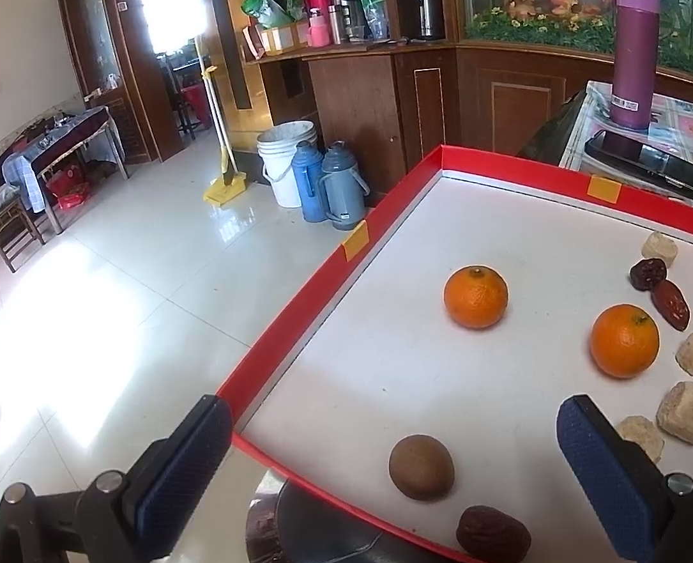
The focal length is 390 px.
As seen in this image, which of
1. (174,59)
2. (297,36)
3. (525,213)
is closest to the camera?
(525,213)

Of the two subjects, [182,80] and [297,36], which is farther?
[182,80]

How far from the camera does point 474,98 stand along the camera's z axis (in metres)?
1.338

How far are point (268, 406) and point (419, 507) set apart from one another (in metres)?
0.083

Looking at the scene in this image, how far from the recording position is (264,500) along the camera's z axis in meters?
0.166

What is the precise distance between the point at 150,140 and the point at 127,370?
2.576 metres

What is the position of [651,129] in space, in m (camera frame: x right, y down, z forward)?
(0.422, -0.221, 0.400)

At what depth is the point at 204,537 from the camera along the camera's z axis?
78.6cm

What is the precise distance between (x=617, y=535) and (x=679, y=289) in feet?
0.681

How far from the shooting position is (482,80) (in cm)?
126.6

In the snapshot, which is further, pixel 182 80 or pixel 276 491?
pixel 182 80

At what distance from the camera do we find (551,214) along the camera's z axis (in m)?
0.255

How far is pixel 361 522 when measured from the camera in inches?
5.35

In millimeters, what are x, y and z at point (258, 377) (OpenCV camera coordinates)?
(-41, 44, 174)

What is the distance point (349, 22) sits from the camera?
1469mm

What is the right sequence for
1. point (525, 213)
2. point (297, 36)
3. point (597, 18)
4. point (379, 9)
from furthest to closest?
point (297, 36) → point (379, 9) → point (597, 18) → point (525, 213)

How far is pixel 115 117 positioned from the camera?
3.148 meters

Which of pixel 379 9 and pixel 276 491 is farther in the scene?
pixel 379 9

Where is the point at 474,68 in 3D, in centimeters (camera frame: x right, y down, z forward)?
(45.7, -79.8, 125.4)

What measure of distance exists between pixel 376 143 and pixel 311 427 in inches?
60.94

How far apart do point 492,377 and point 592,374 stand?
0.051m

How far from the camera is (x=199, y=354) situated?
1.321m

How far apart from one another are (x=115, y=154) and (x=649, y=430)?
12.715 ft
